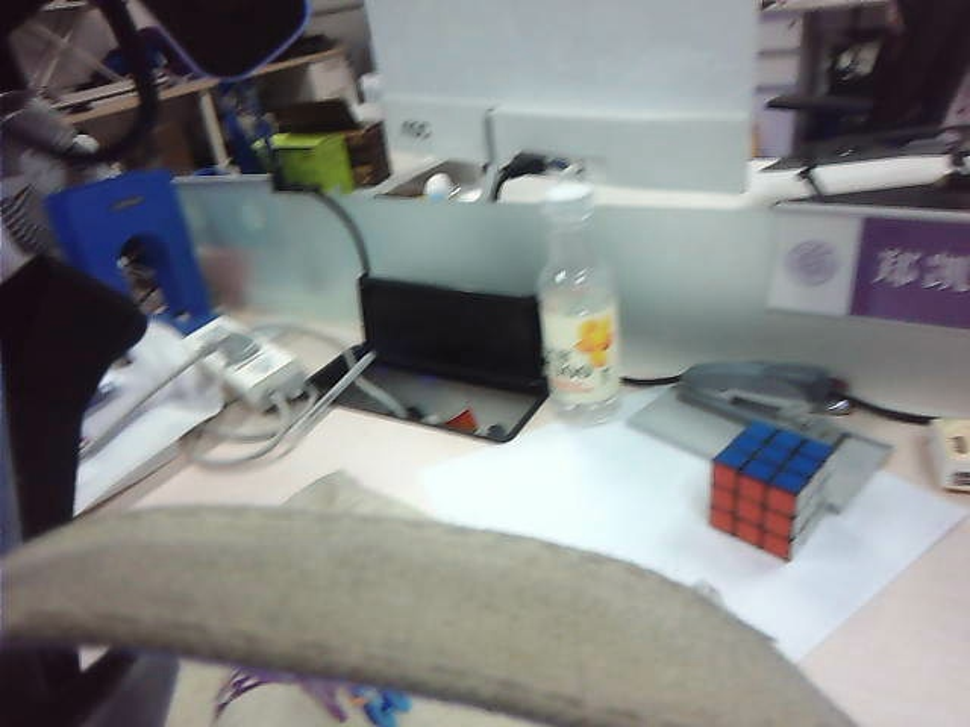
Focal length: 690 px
Which way, right or left, should the view swing so the shot moves off the bottle seen at column 578, row 294 and onto the white power strip seen at column 258, row 370? Left
Would moving the bottle seen at column 578, row 294 leftward in the camera view bring it horizontally closer to the white power strip seen at column 258, row 370? Yes
